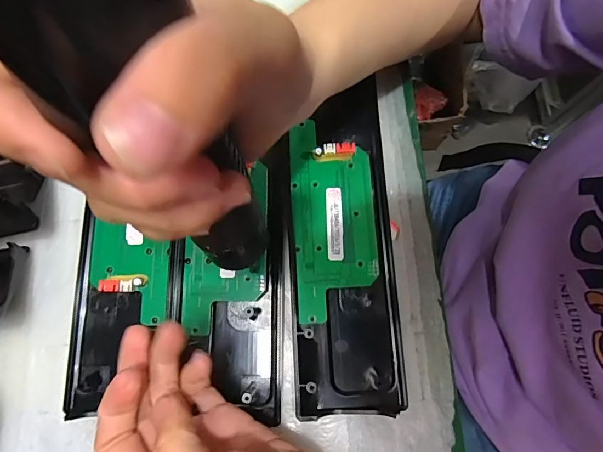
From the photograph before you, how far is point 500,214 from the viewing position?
0.379 m

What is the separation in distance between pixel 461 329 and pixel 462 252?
0.073 meters

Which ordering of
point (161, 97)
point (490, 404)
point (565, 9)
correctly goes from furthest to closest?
point (490, 404)
point (565, 9)
point (161, 97)

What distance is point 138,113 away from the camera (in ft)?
0.259

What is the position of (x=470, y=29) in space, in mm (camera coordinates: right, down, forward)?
(120, -140, 287)

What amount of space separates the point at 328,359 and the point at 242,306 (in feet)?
0.215

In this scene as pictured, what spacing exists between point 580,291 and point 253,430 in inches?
8.33

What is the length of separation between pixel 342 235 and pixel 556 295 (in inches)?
5.75

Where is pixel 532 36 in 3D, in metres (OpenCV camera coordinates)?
(0.147, -0.121, 0.257)

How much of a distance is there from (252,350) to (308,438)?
2.50 inches

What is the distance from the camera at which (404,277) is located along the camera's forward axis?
272mm

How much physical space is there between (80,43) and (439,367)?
0.261 m

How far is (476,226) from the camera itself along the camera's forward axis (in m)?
0.387

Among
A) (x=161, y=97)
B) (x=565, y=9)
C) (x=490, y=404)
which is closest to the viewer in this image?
(x=161, y=97)

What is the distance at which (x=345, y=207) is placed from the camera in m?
0.270

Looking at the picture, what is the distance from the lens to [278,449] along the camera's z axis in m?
0.202

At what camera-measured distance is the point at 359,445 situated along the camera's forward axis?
24.7 centimetres

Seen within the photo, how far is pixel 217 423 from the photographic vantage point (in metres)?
0.209

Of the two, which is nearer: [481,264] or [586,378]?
[586,378]

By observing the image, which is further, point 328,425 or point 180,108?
point 328,425

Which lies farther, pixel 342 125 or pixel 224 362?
pixel 342 125

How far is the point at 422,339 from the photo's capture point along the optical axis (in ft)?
0.868

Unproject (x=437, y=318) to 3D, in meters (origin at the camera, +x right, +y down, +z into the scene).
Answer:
(0.090, 0.062, 0.269)
